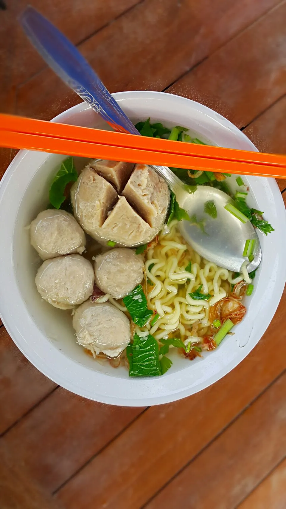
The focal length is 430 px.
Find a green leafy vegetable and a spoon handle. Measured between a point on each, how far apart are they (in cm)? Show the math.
Green leafy vegetable: pixel (62, 182), depth: about 23.8 cm
Spoon handle: pixel (73, 69), depth: about 21.2 cm
Gap in the image plane: about 5.2 cm
Depth gap = 23.8 - 21.2 = 2.6 cm
Distance = sqrt(gap in the image plane^2 + depth gap^2) = sqrt(5.2^2 + 2.6^2) = 5.8 cm
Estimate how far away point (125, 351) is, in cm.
25.0
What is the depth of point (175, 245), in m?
0.254
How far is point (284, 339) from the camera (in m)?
0.277
